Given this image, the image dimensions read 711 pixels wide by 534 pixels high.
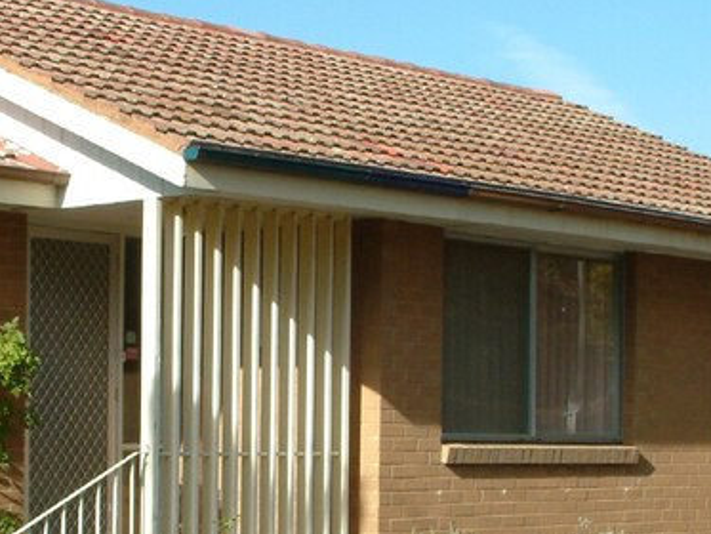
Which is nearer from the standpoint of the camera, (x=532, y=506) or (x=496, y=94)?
(x=532, y=506)

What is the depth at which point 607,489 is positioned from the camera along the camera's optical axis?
12.4m

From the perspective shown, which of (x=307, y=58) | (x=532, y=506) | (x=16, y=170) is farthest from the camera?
(x=307, y=58)

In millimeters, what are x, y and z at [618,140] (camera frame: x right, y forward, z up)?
(2278, 15132, 1097)

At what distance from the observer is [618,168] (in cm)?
1344

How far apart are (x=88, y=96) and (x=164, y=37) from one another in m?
3.45

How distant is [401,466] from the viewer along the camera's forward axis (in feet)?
35.8

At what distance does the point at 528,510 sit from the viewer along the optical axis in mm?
11757

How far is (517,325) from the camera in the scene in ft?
39.4

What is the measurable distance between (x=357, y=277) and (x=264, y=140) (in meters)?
1.35

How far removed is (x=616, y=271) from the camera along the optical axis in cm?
1276

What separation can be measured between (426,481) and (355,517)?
0.53 m

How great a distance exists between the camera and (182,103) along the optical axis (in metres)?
10.4

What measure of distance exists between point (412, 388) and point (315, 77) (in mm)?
3314

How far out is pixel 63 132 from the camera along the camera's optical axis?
1023 centimetres

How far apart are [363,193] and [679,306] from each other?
3.84 m

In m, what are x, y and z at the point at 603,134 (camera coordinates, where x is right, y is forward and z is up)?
(2.15, 15.18, 1.15)

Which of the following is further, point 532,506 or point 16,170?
point 532,506

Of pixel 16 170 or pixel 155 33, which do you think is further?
pixel 155 33

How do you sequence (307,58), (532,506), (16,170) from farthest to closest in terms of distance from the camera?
1. (307,58)
2. (532,506)
3. (16,170)

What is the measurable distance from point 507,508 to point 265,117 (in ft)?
10.2

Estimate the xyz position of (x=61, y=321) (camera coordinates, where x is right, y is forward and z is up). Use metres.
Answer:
(-1.92, 11.28, -0.36)

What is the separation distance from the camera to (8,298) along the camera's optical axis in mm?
10352
